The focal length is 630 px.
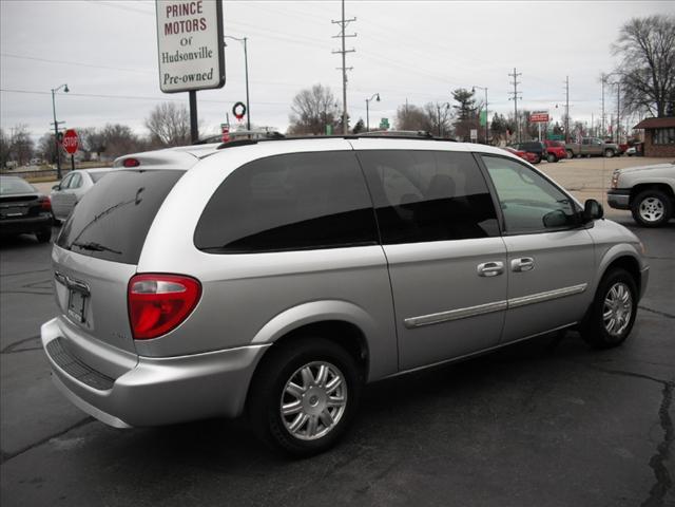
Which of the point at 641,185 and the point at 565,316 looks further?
the point at 641,185

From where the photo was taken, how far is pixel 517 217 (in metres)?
4.45

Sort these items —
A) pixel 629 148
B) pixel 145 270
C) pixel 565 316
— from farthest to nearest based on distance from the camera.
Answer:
pixel 629 148 → pixel 565 316 → pixel 145 270

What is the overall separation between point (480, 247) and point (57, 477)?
9.18 ft

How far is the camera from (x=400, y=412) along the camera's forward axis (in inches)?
159

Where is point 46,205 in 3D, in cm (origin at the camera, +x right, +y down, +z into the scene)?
(-641, -106, 1388)

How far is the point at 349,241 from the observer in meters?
3.49

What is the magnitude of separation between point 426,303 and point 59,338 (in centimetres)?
221

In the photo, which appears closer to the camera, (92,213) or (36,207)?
(92,213)

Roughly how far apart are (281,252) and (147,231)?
0.67 meters

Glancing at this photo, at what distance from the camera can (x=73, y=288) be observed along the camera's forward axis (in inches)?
138

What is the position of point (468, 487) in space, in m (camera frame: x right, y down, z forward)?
(0.64, 1.14, 3.08)

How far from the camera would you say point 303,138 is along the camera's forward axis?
3.73m

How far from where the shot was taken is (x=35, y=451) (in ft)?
12.3

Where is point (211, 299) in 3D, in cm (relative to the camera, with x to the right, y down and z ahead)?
(-60, 22, 298)

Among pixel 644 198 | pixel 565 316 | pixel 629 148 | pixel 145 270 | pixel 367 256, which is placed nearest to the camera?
pixel 145 270

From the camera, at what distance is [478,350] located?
164 inches

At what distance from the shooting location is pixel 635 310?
17.4 feet

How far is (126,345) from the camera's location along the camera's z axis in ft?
9.98

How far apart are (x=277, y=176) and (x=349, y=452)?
157cm

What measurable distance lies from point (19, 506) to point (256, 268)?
165 centimetres

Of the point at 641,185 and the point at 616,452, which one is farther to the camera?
the point at 641,185

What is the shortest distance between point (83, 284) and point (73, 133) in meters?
25.6
